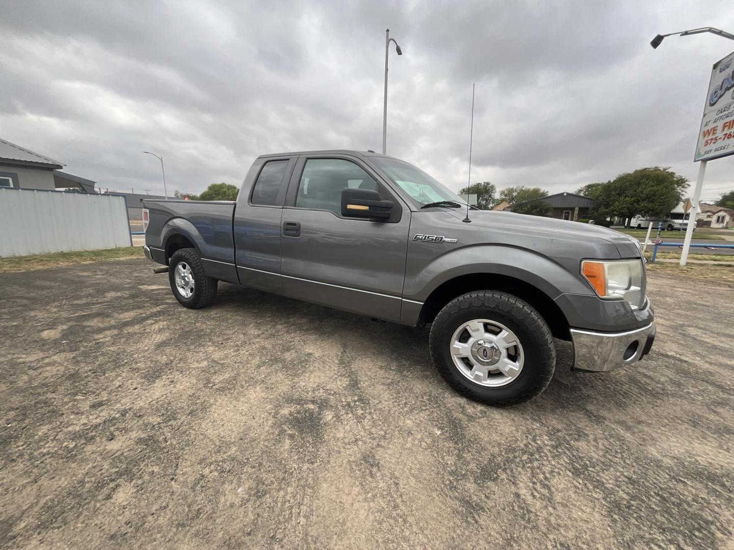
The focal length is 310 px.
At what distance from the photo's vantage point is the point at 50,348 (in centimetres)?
284

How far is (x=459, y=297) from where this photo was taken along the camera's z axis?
2207 millimetres

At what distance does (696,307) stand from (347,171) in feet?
18.9

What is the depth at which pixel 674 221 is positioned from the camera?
160ft

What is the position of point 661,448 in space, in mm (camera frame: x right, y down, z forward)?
(1746, 1029, 1845)

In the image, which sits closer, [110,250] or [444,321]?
[444,321]

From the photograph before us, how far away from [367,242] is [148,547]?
2.09 metres

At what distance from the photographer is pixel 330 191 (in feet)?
9.59

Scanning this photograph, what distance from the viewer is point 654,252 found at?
10.3 metres

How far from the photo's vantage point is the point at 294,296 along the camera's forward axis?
10.3 ft

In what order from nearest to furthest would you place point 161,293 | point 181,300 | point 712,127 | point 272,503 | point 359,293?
point 272,503
point 359,293
point 181,300
point 161,293
point 712,127

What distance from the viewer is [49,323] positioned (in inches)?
135

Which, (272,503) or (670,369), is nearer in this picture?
(272,503)

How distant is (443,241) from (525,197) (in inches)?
3313

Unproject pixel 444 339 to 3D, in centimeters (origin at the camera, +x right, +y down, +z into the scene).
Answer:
(55, 47, 223)

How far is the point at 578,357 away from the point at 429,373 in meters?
1.09

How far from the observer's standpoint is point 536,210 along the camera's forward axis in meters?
38.4

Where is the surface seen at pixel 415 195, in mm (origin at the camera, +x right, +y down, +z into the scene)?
(410, -674, 2646)

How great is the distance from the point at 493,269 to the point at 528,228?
1.28ft

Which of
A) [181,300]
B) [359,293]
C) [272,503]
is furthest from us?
[181,300]

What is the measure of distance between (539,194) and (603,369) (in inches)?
3225

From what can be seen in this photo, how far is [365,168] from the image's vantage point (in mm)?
2754
